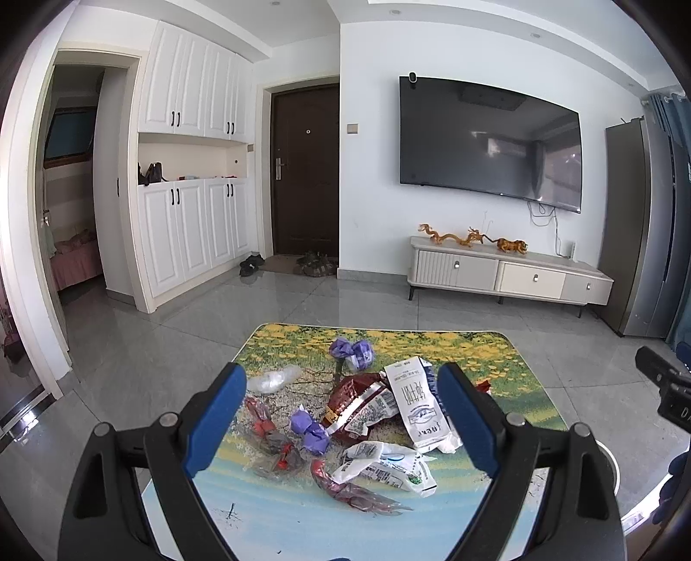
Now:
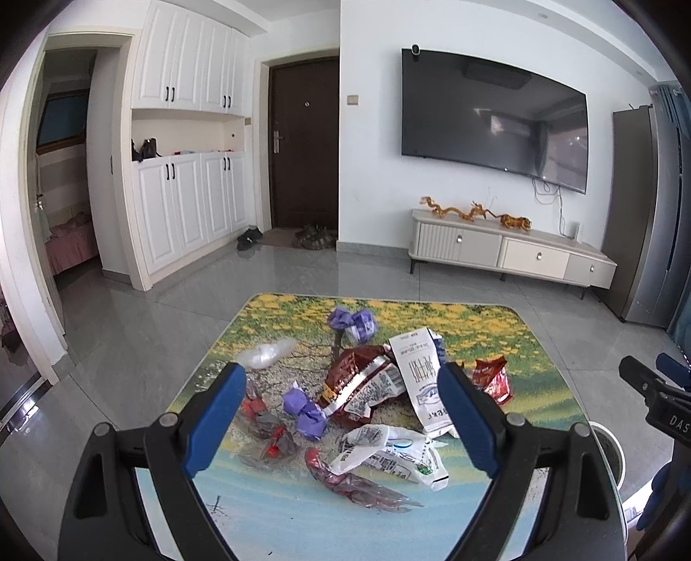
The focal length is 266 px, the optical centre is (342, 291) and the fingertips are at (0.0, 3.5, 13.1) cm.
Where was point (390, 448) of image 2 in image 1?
[384, 461]
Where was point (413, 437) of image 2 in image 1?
[405, 452]
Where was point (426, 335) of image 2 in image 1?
[418, 363]
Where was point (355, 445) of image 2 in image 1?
[354, 459]
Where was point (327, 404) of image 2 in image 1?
[329, 425]
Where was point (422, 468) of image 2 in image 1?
[413, 478]
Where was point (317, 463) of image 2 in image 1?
[321, 473]
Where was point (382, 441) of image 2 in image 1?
[377, 455]
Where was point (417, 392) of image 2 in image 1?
[409, 413]
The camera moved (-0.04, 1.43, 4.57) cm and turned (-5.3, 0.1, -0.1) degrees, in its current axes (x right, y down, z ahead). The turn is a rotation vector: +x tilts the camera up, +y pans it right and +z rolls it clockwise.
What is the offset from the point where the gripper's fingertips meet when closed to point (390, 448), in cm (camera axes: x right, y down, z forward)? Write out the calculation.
Same point in image 1: (384, 461)
Lens distortion: too large to triangulate
Depth by eye ≈ 22.7 cm
Right of the camera ≈ 4.8 cm
Down from the camera ≈ 15.6 cm
Offset = (right, down, depth) - fingertips = (4.8, 15.6, 22.7) - (0.0, 3.5, 13.1) = (4.8, 12.1, 9.6) cm
Would closing now pinch that exact spot? no
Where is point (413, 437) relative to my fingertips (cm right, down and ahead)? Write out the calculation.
Same point in image 1: (405, 452)
Lens distortion: too large to triangulate
Depth by eye ≈ 24.5 cm
Right of the camera ≈ 7.7 cm
Down from the camera ≈ 15.7 cm
Offset = (right, down, depth) - fingertips = (7.7, 15.7, 24.5) - (0.0, 3.5, 13.1) = (7.7, 12.2, 11.4) cm
Would closing now pinch that exact spot? no
